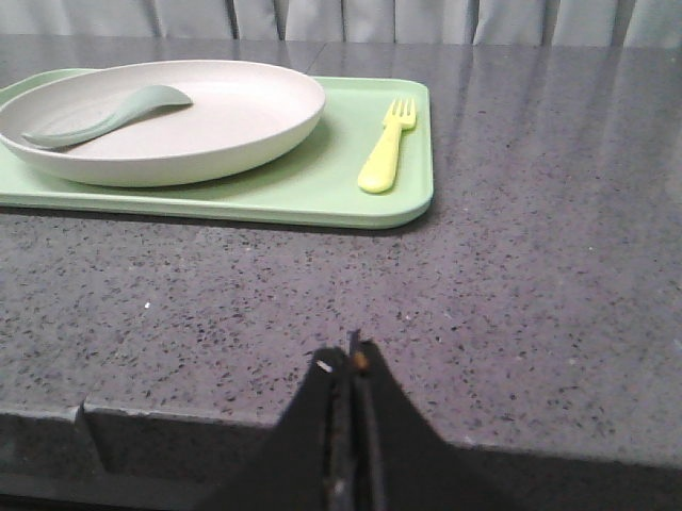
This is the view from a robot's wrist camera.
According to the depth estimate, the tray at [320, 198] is 313 millimetres from the camera.
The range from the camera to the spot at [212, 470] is 188 millimetres.
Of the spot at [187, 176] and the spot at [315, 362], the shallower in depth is the spot at [315, 362].
